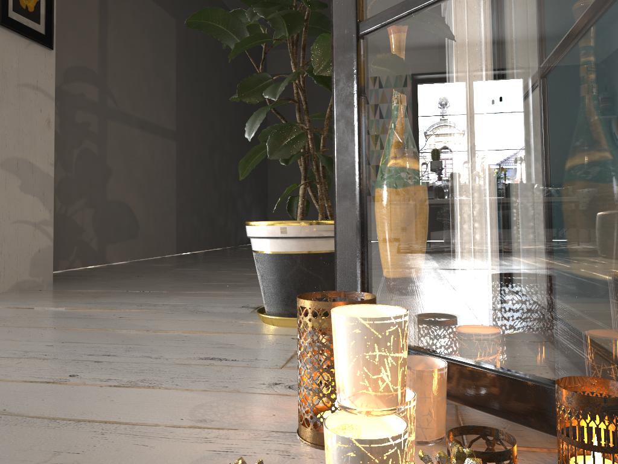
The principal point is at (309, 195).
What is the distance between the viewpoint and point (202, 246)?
5703mm

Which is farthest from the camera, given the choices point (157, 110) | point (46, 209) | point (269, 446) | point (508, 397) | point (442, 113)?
point (157, 110)

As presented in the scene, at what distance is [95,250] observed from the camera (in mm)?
3790

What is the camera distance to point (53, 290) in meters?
2.39

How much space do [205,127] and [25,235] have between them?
3.49 metres

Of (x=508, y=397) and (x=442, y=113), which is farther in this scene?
(x=442, y=113)

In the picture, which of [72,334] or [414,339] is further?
[72,334]

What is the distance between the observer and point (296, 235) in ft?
4.75

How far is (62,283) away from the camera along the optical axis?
2.70 metres

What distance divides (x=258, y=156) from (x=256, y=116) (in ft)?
0.69

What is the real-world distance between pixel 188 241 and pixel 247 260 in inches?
55.6

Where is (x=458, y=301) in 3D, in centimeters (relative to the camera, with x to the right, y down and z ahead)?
(23, 16, 82)

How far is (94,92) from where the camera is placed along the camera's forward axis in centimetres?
383

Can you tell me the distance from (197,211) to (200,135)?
2.67 feet

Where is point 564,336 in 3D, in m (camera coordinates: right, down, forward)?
(0.33, 0.18, 0.68)

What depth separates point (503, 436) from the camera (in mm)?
532

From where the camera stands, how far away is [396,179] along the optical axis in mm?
944

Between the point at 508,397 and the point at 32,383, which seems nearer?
the point at 508,397

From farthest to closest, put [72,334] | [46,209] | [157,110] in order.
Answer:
[157,110], [46,209], [72,334]

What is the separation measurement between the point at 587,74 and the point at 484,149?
0.17m

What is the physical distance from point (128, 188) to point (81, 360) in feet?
10.7

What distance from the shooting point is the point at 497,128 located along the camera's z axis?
0.77 meters

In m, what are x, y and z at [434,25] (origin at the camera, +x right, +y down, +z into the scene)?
(0.21, -0.28, 0.88)
